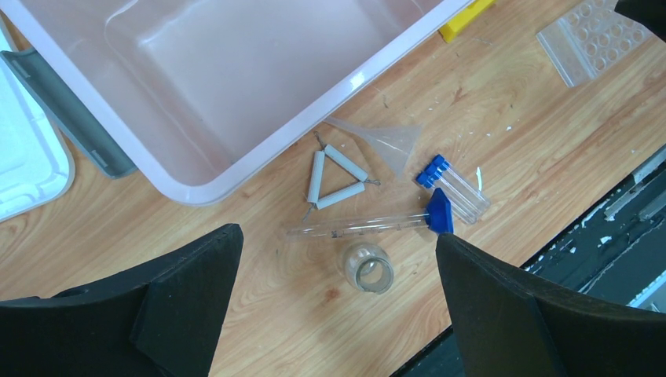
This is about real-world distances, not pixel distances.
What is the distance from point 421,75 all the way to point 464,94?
55 mm

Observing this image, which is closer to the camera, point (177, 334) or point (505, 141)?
point (177, 334)

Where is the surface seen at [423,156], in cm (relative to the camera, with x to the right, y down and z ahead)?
(9.4, -3.9, 37.9)

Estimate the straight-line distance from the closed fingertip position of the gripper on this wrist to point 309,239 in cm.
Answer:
22.1

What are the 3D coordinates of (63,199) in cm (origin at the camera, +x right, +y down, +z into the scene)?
(-27.8, 0.7, 33.7)

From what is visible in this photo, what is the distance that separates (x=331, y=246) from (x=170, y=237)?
0.168 meters

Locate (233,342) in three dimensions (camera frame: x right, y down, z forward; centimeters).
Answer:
(-11.2, 16.0, 35.9)

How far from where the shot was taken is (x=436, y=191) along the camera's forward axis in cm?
35.3

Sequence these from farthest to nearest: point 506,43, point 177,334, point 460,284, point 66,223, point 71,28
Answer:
point 506,43, point 66,223, point 71,28, point 460,284, point 177,334

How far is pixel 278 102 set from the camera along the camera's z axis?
355 millimetres

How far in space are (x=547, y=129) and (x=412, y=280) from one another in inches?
9.29

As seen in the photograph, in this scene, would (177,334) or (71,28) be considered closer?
(177,334)

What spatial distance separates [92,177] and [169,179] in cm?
19.6

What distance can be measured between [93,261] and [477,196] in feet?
1.361

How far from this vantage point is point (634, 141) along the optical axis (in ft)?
1.338

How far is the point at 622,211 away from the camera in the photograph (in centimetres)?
40.8

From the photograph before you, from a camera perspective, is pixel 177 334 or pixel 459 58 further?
pixel 459 58

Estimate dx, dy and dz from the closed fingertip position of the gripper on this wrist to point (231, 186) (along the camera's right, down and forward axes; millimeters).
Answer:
(-68, -22, 66)

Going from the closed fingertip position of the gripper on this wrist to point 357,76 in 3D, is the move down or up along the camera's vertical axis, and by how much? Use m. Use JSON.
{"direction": "up", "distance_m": 0.094}

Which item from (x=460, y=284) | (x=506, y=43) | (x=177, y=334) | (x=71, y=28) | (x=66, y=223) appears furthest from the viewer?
(x=506, y=43)

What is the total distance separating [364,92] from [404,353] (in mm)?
295

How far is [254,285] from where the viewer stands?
1.183ft

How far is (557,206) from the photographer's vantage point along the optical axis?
398 mm

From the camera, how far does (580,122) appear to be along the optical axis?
399 millimetres

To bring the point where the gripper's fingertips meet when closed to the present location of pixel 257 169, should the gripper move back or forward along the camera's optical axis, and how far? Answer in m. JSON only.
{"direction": "forward", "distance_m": 0.069}

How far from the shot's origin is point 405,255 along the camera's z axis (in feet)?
1.242

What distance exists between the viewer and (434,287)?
0.383 m
